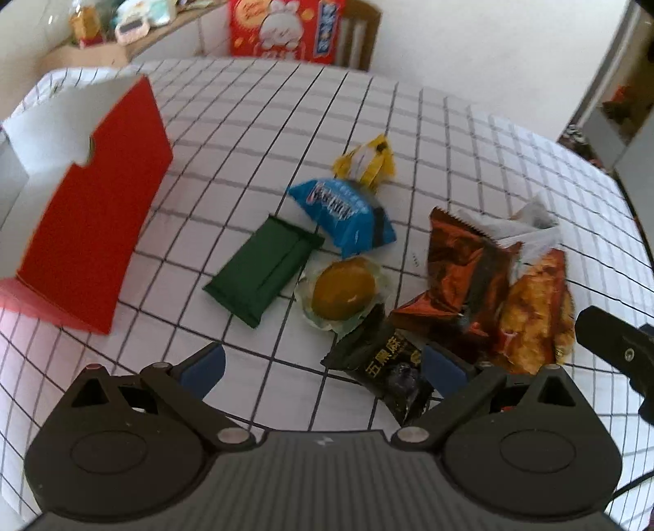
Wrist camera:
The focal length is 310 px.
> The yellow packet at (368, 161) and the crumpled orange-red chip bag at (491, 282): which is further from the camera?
The yellow packet.
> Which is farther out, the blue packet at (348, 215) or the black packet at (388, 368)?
The blue packet.
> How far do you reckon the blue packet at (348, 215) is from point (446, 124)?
25.1 cm.
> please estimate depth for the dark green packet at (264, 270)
21.8 cm.
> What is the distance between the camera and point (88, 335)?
19.1 cm.
